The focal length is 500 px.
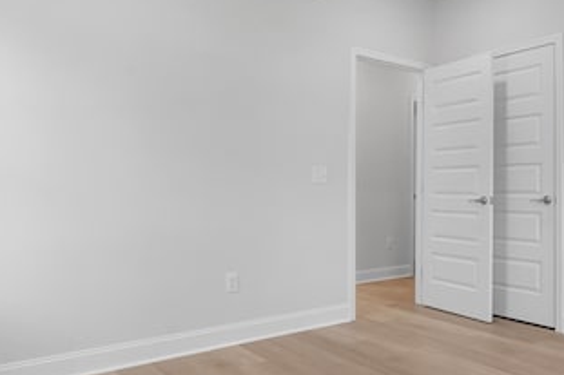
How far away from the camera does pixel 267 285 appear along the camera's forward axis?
146 inches

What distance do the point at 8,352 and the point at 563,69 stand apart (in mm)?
3855

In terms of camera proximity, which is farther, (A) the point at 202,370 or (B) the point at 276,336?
(B) the point at 276,336

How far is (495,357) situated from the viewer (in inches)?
115

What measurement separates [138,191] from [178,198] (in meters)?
0.23

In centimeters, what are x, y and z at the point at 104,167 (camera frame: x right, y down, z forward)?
(-97, -12, 323)

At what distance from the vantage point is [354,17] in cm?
409

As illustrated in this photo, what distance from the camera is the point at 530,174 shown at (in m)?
3.62

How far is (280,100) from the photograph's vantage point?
3770 millimetres

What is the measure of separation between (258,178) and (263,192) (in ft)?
0.36

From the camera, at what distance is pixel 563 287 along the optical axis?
3.35 meters

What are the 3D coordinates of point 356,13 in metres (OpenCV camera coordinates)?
(0.63, -1.43, 4.10)

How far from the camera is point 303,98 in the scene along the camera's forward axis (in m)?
3.86

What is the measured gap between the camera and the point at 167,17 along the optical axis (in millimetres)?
3394

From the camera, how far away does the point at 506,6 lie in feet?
12.5

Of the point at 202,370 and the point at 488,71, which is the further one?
the point at 488,71

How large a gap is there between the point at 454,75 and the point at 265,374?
2787 mm

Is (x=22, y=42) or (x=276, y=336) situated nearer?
(x=22, y=42)

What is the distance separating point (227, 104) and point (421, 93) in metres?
1.89

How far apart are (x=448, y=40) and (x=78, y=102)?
3010mm

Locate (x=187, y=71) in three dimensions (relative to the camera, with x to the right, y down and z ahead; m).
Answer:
(-0.56, -0.74, 3.45)
